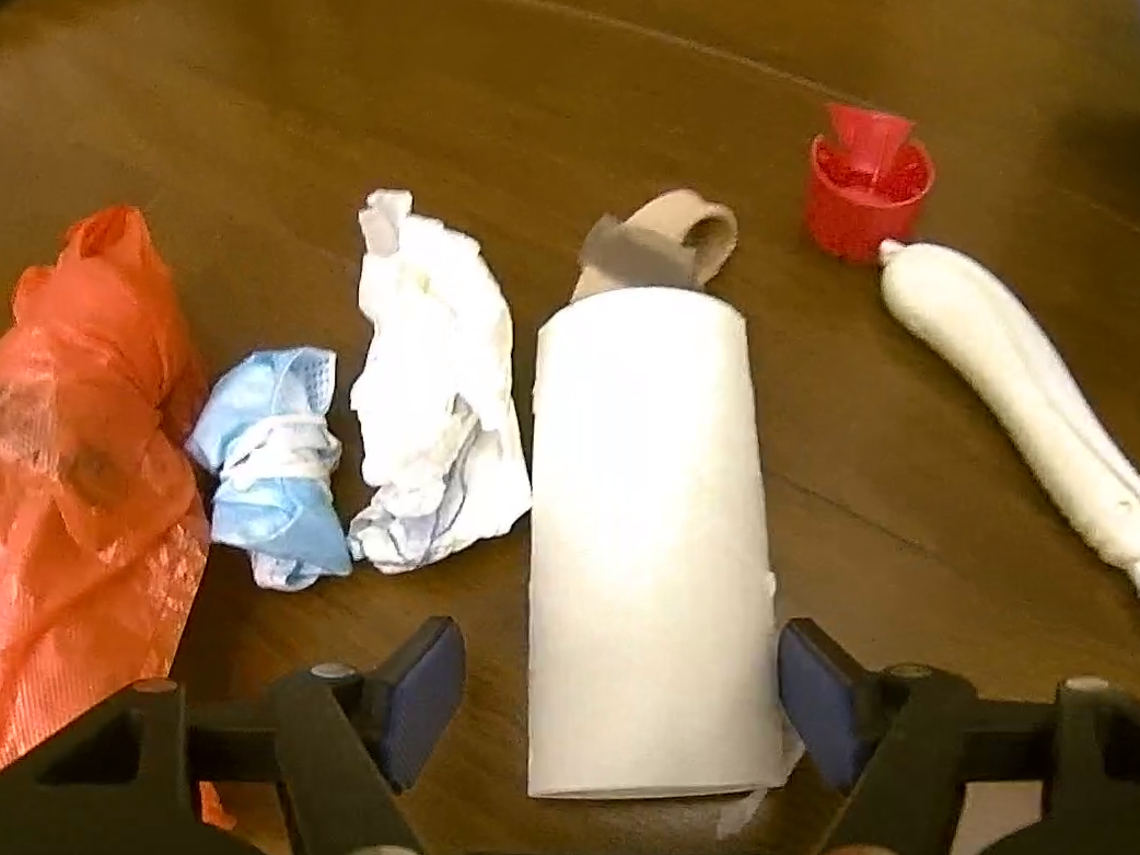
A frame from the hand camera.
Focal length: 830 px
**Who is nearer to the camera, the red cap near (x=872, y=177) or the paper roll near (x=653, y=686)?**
The paper roll.

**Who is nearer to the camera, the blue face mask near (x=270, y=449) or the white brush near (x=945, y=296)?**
The blue face mask.

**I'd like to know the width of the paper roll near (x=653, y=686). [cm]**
4.4 cm.

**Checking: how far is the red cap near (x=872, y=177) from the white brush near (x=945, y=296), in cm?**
3.7 cm.

